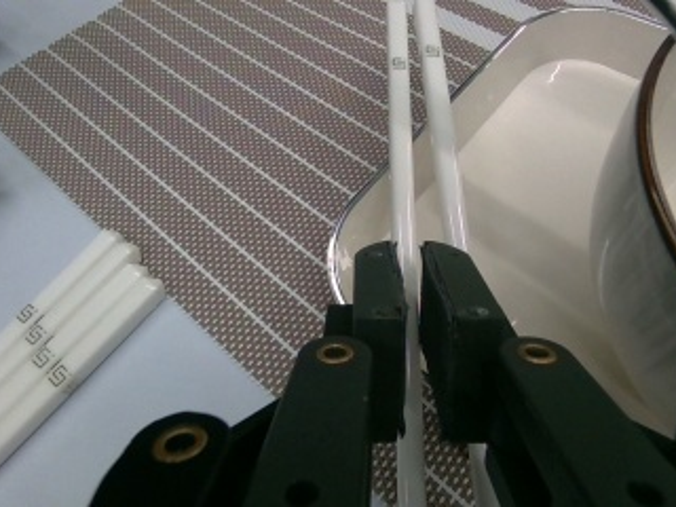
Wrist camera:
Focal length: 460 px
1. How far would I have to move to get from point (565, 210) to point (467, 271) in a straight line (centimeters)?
7.2
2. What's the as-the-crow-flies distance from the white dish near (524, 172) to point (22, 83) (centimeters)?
20.7
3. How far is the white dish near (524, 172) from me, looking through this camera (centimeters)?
14.7
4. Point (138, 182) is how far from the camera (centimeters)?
16.8
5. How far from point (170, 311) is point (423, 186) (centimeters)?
8.7
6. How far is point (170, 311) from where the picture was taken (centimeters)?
14.2
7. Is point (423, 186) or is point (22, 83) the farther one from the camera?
point (22, 83)
